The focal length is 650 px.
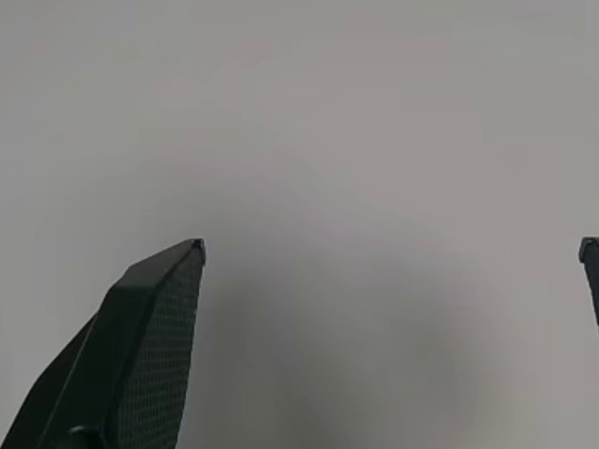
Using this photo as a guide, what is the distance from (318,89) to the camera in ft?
0.906

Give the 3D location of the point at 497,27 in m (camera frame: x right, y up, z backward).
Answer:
(0.092, 0.092, -0.294)

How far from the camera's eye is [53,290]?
224 millimetres

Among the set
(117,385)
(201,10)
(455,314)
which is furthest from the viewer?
(201,10)

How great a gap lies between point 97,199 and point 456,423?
0.150m

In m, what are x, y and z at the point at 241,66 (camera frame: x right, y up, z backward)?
(-0.025, 0.069, -0.283)

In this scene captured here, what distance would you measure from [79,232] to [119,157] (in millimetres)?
36

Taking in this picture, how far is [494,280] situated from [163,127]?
142 millimetres

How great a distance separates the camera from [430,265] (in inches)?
8.91

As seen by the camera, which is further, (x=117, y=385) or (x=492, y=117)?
(x=492, y=117)

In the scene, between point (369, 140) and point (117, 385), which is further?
point (369, 140)

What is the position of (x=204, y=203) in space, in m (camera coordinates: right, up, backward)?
(-0.035, 0.008, -0.244)

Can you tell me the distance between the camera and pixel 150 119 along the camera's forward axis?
0.267m

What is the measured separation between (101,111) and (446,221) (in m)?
0.146

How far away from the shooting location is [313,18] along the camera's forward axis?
30.1 centimetres

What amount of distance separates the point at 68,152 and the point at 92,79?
0.039 metres

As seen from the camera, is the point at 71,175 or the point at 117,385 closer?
the point at 117,385

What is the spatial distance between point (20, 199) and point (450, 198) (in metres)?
0.160

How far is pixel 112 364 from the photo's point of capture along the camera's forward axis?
8.8cm

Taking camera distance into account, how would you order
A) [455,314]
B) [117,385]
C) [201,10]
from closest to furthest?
1. [117,385]
2. [455,314]
3. [201,10]

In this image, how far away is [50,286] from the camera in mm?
225

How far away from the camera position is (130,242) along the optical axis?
0.768ft

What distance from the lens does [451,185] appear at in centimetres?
24.5
